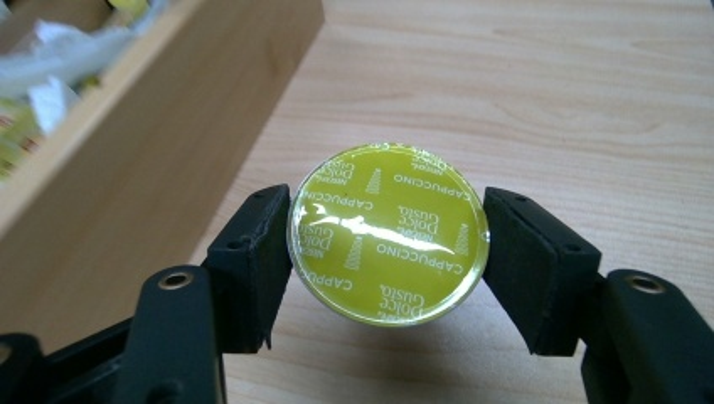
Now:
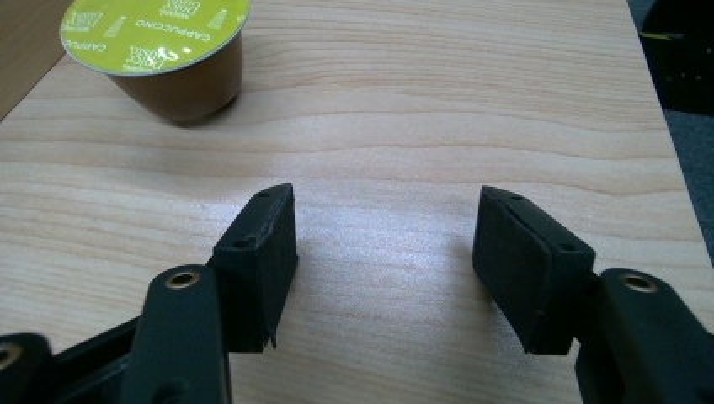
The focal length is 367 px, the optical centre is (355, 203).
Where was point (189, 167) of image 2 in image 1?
[331, 362]
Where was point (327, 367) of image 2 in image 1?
out of view
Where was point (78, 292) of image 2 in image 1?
out of view
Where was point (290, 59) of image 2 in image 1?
hidden
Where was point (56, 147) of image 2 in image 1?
hidden
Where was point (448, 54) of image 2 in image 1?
hidden
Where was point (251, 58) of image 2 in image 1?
hidden
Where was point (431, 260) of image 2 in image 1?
out of view
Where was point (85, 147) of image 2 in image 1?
hidden
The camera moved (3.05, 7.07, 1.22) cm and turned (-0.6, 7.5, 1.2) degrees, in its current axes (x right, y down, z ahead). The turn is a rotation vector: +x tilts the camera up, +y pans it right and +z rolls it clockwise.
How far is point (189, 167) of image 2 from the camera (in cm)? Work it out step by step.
Match in image 1: (331, 362)
Lens distortion: small
Without the rotation = (331, 362) rotated by (0.6, -7.5, -1.2) degrees = (286, 361)
Shift in y = 361 - 167 = 194 px
Pixels from centre = 361 - 203 = 158 px
Depth = (focal length * move down - pixels from centre * move ahead) / shift = (367 * 7.07 - 158 * 1.22) / 194 = (2594.69 - 192.76) / 194 = 2401.93 / 194 = 12.4 cm
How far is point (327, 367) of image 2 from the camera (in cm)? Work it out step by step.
Match in image 1: out of view, so can't triangulate
Depth by eye: about 9.3 cm
